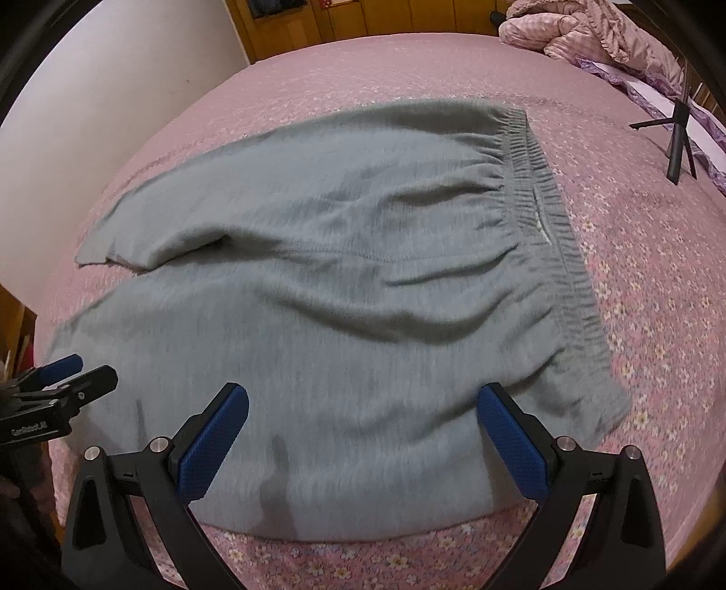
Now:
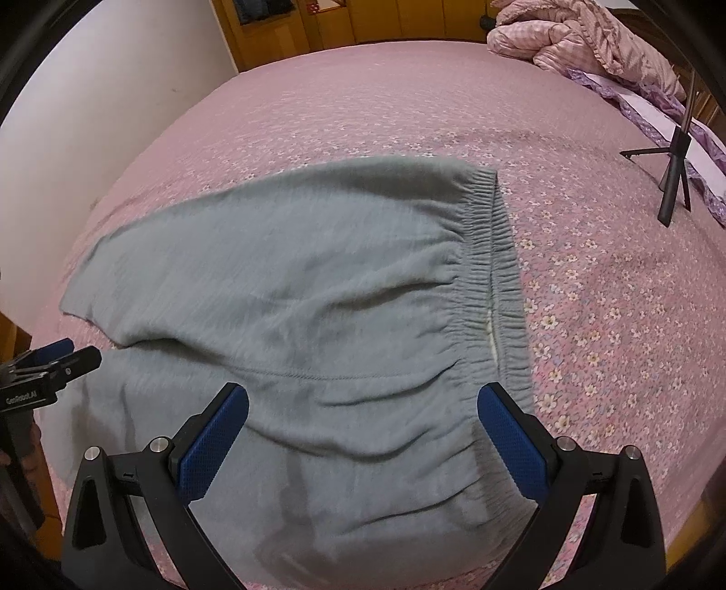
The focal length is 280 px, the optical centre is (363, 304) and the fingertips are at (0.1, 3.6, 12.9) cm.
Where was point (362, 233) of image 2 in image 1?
[412, 153]
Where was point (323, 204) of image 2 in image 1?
[370, 136]
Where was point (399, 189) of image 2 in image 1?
[441, 125]
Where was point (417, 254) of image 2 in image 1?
[465, 168]
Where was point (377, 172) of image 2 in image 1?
[421, 109]
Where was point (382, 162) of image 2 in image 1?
[425, 101]
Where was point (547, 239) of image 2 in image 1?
[574, 171]
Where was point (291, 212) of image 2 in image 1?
[339, 141]
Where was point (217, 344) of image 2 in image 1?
[272, 232]
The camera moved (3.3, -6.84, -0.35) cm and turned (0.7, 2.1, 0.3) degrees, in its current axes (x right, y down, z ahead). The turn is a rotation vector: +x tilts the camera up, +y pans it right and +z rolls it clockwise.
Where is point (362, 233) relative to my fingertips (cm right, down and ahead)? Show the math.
In image 1: (412, 153)
Lens distortion: too large to triangulate
Depth ≈ 21.1 cm
Right of the camera ≈ -0.1 cm
Down from the camera ≈ -5.5 cm
Offset = (right, down, depth) − fingertips = (-0.1, -5.5, 21.1) − (0.1, 3.6, 12.9) = (-0.2, -9.1, 8.2) cm
Between the fingers? no
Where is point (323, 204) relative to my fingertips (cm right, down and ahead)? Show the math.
In image 1: (370, 136)
Lens distortion: too large to triangulate
Depth ≈ 23.2 cm
Right of the camera ≈ -3.5 cm
Down from the camera ≈ -8.7 cm
Offset = (right, down, depth) − fingertips = (-3.5, -8.7, 23.2) − (0.1, 3.6, 12.9) = (-3.6, -12.3, 10.3) cm
Between the fingers? no
